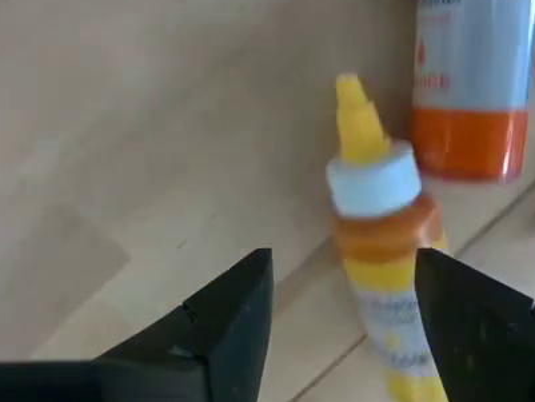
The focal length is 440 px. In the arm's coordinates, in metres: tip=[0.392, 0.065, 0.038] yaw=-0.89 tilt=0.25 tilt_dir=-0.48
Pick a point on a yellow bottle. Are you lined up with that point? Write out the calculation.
Yellow bottle: at (374, 233)
Spot straight below the gripper: (312, 216)
Gap right in the picture ≈ 0.013 m
Gap up in the picture ≈ 0.002 m
Picture right, in the arm's axes = (cos(yaw), sin(yaw)) = (cos(-0.89), sin(-0.89)) = (0.629, -0.777)
Picture up, in the arm's axes = (-sin(yaw), cos(yaw)) = (0.777, 0.629)
Move = gap right × picture right + gap up × picture up = 0.013 × (0.629, -0.777) + 0.002 × (0.777, 0.629) = (0.010, -0.009) m
Target = tip + move = (0.392, 0.065) + (0.010, -0.009) = (0.402, 0.056) m
Distance to move = √(0.010² + (-0.009)²) = 0.013 m
Lined up (within 0.02 m)? 0.013 < 0.02, so yes
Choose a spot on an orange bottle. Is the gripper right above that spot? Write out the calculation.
Orange bottle: at (472, 74)
Spot straight below the gripper: (312, 216)
Gap right in the picture ≈ 0.040 m
Gap up in the picture ≈ 0.049 m
Picture right, in the arm's axes = (cos(yaw), sin(yaw)) = (cos(-0.89), sin(-0.89)) = (0.629, -0.777)
Picture up, in the arm's axes = (-sin(yaw), cos(yaw)) = (0.777, 0.629)
Move = gap right × picture right + gap up × picture up = 0.040 × (0.629, -0.777) + 0.049 × (0.777, 0.629) = (0.063, 0.000) m
Target = tip + move = (0.392, 0.065) + (0.063, 0.000) = (0.455, 0.065) m
Distance to move = √(0.063² + 0.000²) = 0.063 m
Lined up (within 0.02 m)? 0.063 ≥ 0.02, so no
